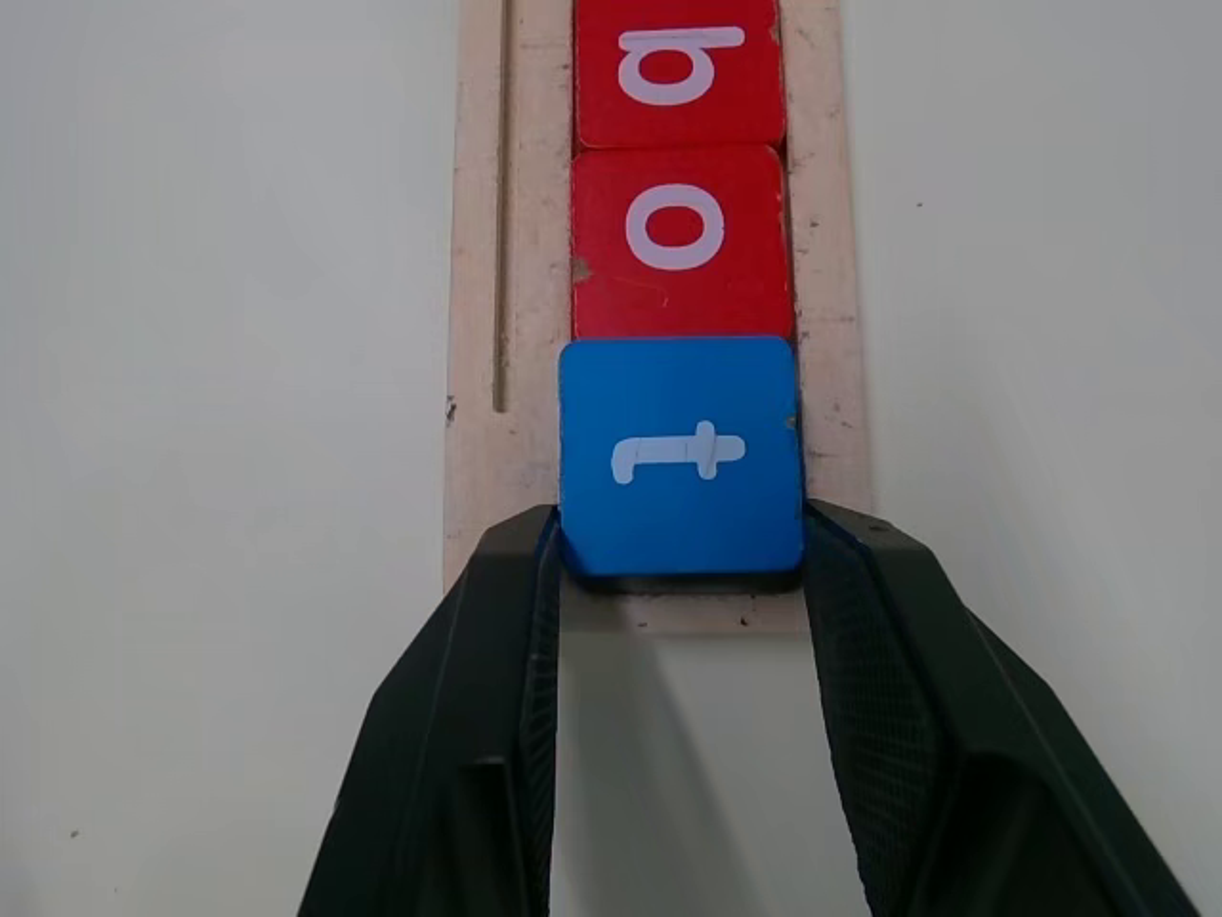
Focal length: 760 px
Pick the farther one: the small blue tile at (680, 453) or the pale wooden grooved tray at (516, 119).
Answer:
The pale wooden grooved tray
Ignore everything else; how wide is the small blue tile at (680, 453)? Measure in centimetres.
Answer:
3.2 centimetres
